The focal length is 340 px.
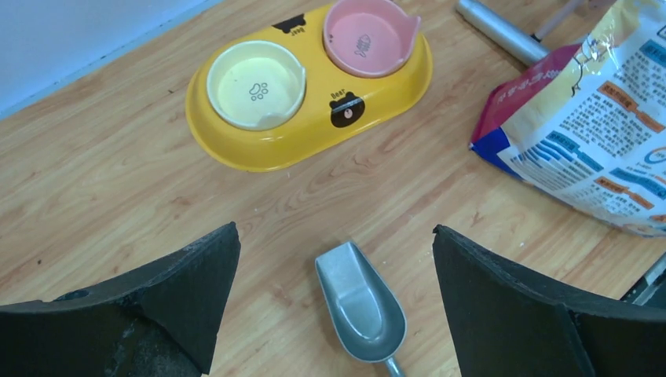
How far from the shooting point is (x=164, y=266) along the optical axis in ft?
0.312

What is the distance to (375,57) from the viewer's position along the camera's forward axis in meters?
0.489

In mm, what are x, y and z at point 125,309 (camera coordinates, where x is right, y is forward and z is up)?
(-44, 69, -24)

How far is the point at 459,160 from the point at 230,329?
0.383m

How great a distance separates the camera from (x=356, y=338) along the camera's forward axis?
16.18 inches

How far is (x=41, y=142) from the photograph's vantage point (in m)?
0.454

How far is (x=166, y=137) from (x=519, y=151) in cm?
46.6

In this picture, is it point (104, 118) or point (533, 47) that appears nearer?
point (104, 118)

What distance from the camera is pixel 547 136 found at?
37.4 cm

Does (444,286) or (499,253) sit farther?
(499,253)

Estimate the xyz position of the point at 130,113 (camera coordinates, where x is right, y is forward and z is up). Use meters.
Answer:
(-0.293, 0.474, 0.110)

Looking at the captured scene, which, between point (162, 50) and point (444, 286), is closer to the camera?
point (444, 286)

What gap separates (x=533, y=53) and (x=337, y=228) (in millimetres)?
399

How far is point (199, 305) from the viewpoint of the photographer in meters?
0.106

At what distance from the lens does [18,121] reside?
0.460 meters

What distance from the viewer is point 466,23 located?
1.811ft

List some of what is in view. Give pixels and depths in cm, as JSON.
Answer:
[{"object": "cream bowl", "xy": [255, 85], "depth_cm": 47.0}, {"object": "yellow double feeder", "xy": [236, 146], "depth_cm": 44.5}, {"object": "grey metal scoop", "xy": [361, 301], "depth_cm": 42.7}, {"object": "pink bowl", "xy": [365, 38], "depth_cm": 49.8}]

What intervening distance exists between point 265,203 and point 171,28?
0.310 meters
